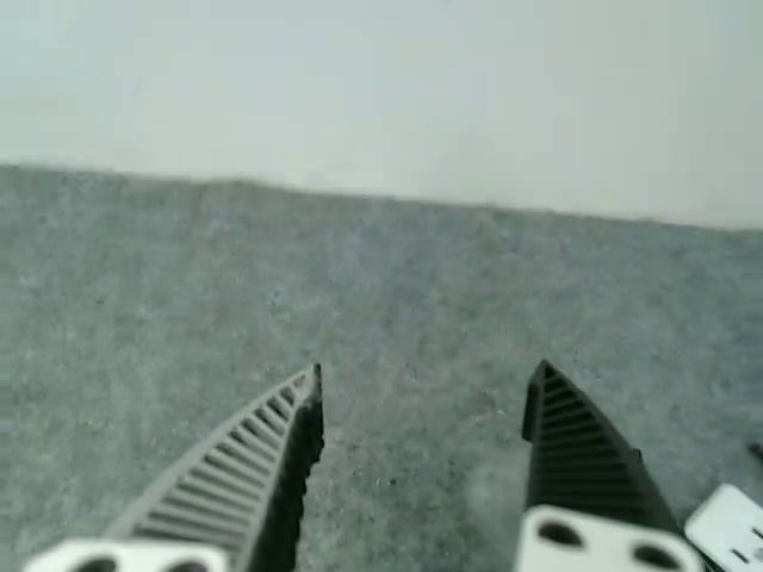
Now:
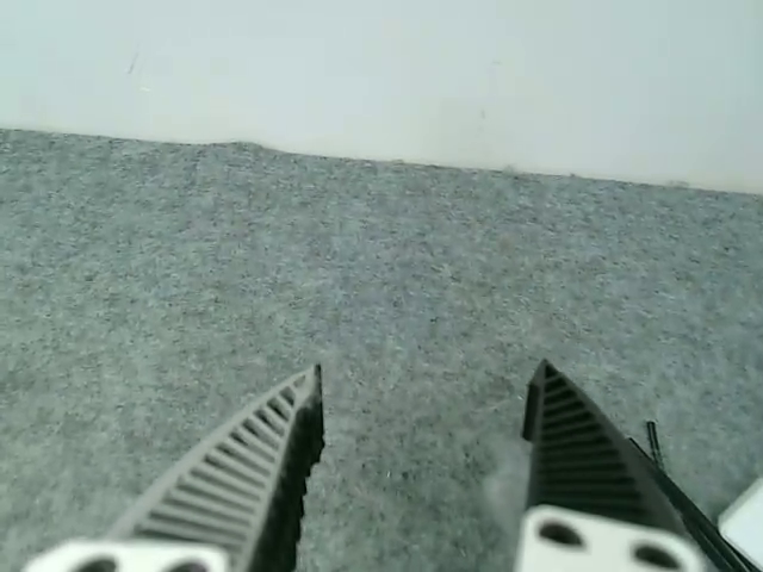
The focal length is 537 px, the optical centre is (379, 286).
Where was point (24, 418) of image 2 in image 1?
[37, 428]
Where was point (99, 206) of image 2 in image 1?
[110, 238]
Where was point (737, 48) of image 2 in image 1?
[696, 95]
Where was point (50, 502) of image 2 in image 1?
[60, 504]
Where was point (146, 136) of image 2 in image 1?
[154, 174]
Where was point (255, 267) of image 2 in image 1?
[254, 295]
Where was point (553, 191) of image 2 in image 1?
[533, 225]
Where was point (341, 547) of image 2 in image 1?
[333, 547]
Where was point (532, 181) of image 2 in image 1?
[513, 216]
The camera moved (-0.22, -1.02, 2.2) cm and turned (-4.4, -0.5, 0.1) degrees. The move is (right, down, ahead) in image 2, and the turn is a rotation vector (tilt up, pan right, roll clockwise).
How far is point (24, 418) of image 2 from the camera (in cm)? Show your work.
Same point in image 1: (37, 428)
Lens distortion: small
With the camera's turn undone = (37, 428) rotated by (4.4, 0.5, -0.1) degrees = (49, 385)
Parallax in y = 385 - 418 = -33 px
Pixels from centre = 385 - 286 = 99 px
Depth = (focal length * move down - pixels from centre * move ahead) / parallax = (537 * (-1.02) - 99 * 2.2) / (-33) = (-547.74 - 217.8) / (-33) = -765.54 / (-33) = 23.2 cm
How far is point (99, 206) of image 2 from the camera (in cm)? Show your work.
Same point in image 1: (110, 238)
Lens distortion: small
With the camera's turn undone = (110, 238) rotated by (4.4, 0.5, -0.1) degrees = (113, 197)
Parallax in x = 113 - 99 = 14 px
Pixels from centre = 113 - 379 = -266 px
Depth = (focal length * move right - pixels from centre * move ahead) / parallax = (537 * (-0.22) - (-266) * 2.2) / 14 = (-118.14 - (-585.2)) / 14 = 467.06 / 14 = 33.4 cm
